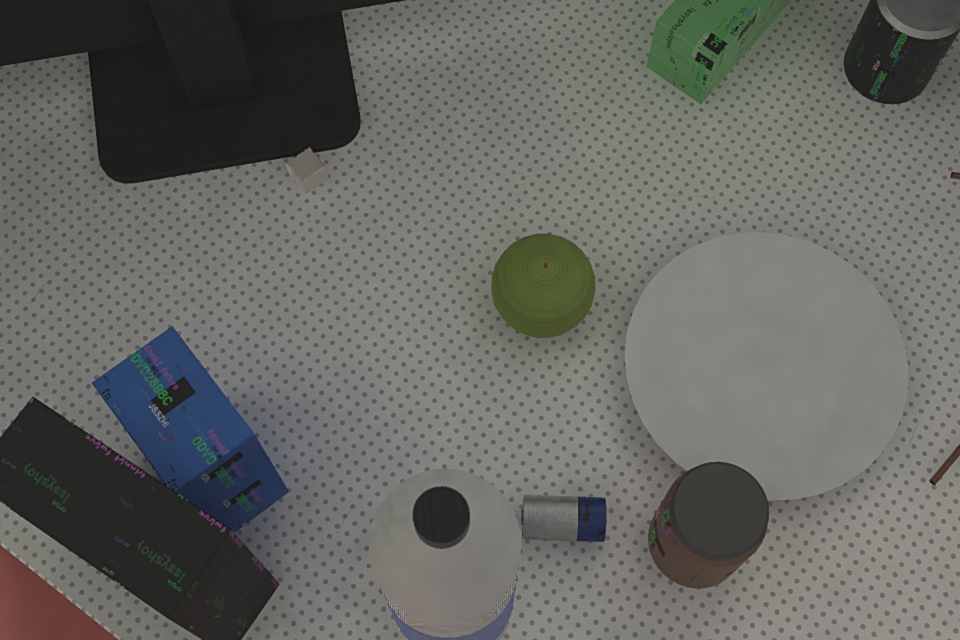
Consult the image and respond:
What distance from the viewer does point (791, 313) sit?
3.461ft

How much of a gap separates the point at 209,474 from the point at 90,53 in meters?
0.456

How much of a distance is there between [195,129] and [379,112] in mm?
154

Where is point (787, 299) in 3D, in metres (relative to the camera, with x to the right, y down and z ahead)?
(0.246, -0.016, 1.059)

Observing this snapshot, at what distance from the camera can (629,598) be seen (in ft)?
3.217

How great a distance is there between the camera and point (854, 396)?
1.026 meters

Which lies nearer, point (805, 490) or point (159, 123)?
point (805, 490)

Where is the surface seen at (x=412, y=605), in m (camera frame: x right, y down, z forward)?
(-0.038, 0.160, 0.743)

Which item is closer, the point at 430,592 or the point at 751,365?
the point at 430,592

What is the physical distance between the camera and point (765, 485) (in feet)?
3.251

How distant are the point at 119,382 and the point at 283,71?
0.369 m

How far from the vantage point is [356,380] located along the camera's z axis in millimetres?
1040

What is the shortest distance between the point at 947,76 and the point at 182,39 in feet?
2.101

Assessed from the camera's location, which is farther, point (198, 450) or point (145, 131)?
point (145, 131)

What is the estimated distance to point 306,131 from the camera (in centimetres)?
110.6

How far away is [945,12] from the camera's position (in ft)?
3.374

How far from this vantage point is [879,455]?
3.341 ft
